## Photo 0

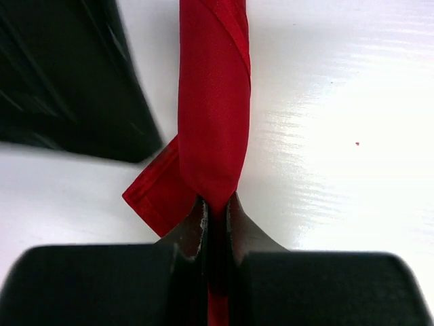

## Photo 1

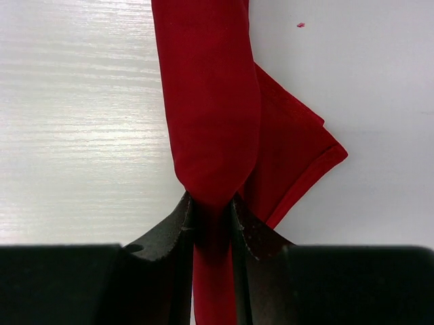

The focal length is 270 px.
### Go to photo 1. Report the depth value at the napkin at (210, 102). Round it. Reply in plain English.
Depth: 12 cm.

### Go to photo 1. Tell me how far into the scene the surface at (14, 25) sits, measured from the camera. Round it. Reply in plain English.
That's 13 cm.

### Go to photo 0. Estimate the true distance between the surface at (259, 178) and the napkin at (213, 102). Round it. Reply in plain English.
That's roughly 5 cm.

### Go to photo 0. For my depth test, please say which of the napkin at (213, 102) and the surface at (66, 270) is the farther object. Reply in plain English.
The napkin at (213, 102), by depth.

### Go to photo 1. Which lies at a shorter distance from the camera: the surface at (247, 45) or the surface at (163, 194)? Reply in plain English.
The closer one is the surface at (247, 45).

